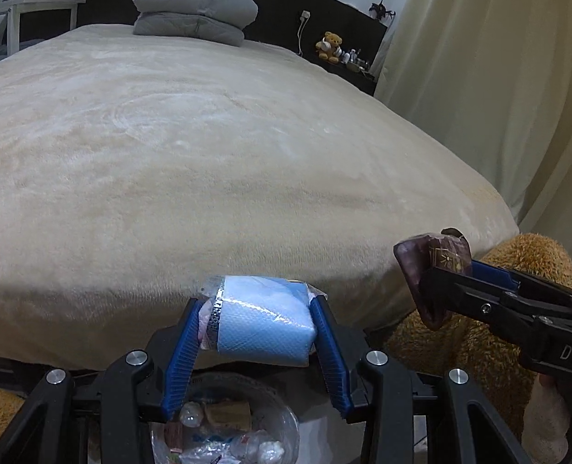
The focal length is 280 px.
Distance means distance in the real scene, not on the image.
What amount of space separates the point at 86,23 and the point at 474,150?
2447 millimetres

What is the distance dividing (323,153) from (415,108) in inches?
68.76

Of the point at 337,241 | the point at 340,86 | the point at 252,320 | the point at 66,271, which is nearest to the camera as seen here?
the point at 252,320

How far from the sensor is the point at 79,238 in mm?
165

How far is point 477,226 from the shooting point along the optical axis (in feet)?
1.496

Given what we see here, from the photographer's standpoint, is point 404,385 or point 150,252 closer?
point 404,385

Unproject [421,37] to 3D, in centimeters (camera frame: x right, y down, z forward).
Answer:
(101.2, -138.2, 150.9)

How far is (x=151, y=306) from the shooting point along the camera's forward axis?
186 millimetres

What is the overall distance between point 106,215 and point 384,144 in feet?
1.656

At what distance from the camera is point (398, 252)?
144mm

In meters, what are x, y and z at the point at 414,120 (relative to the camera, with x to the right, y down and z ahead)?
(0.895, -0.755, 1.695)

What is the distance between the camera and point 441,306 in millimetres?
129

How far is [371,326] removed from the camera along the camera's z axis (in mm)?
399

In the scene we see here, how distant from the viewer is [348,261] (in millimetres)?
275

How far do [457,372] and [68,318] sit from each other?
0.752ft

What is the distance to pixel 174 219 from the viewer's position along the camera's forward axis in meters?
0.210

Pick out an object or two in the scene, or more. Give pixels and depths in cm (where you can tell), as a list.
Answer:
- clear-lined trash bin [225,448]
- beige plush cover [189,150]: 26.6 cm
- light blue tissue pack [262,324]: 10.4 cm

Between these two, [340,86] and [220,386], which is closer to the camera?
[220,386]
